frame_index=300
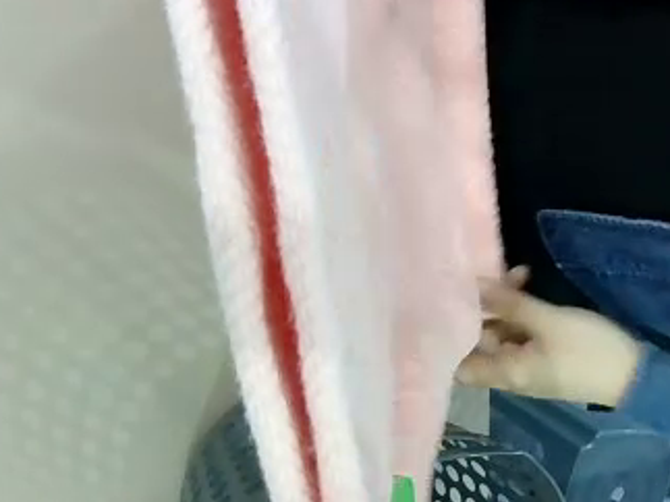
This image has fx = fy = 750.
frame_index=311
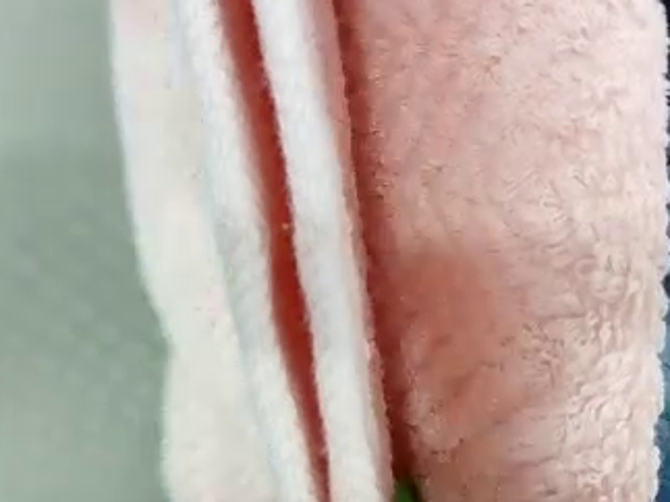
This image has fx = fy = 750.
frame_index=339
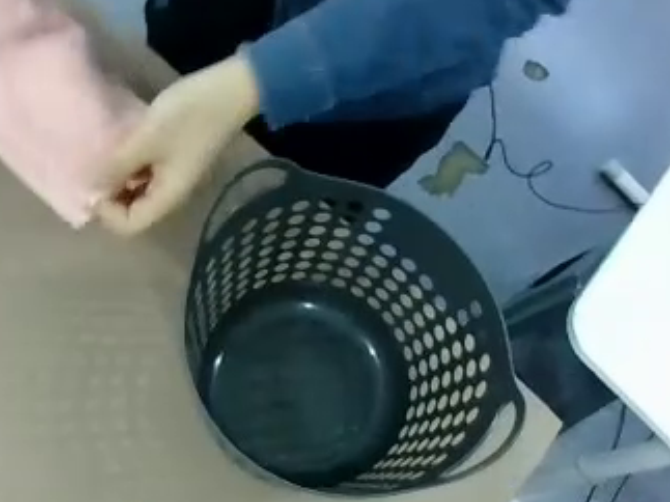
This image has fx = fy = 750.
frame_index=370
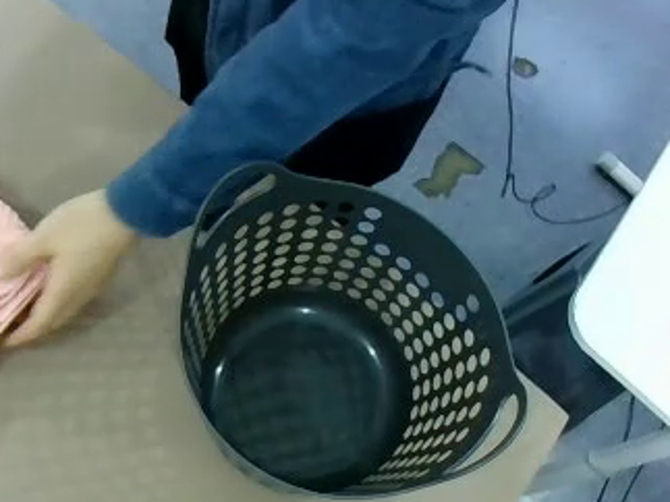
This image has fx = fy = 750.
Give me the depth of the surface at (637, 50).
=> 228.7 centimeters
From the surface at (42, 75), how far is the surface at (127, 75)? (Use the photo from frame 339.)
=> 23.5 centimeters
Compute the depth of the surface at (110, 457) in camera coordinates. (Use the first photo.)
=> 51.6 centimeters
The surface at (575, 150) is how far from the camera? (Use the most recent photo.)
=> 205.1 centimeters
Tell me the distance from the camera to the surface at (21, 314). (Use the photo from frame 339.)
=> 67.8 centimeters
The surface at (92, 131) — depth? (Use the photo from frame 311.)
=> 48.7 centimeters
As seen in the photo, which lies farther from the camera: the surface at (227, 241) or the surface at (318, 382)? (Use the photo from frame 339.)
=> the surface at (318, 382)
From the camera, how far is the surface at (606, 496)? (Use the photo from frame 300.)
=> 128.5 centimeters
